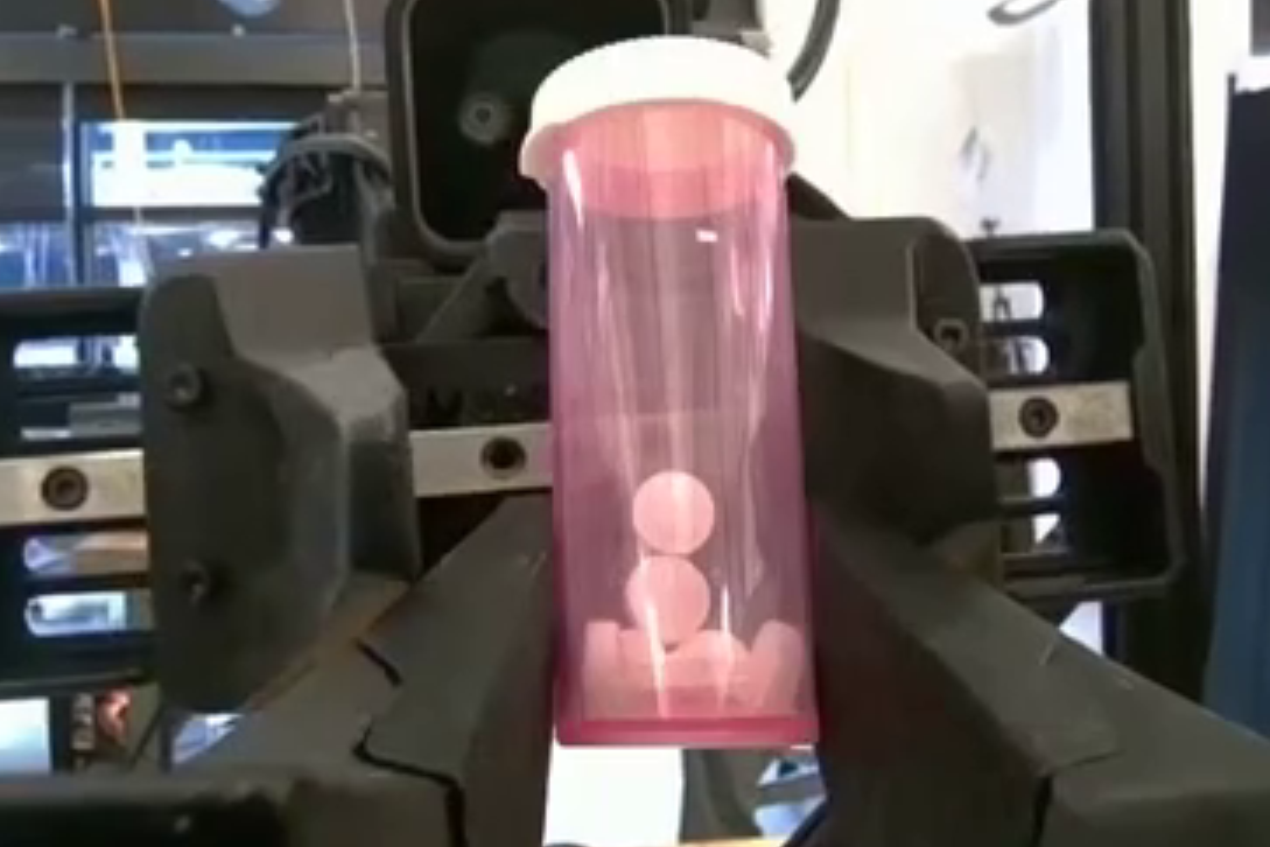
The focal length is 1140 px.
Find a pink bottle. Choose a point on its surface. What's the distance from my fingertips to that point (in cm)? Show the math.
Where the fingertips would meet: pixel (669, 552), depth: about 11.0 cm
Pink bottle: pixel (659, 152), depth: about 10.2 cm
Ahead = object depth - fingertip depth = 10.2 - 11.0 = -0.8 cm
Right of the fingertips: about -0.2 cm
Down from the fingertips: about -3.7 cm
Distance = sqrt(ahead^2 + right^2 + down^2) = sqrt((-0.8)^2 + (-0.2)^2 + (-3.7)^2) = 3.8 cm
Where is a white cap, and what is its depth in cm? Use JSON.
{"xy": [659, 68], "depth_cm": 10.3}
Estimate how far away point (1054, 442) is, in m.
0.178
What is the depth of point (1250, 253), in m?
2.974
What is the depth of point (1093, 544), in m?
0.184
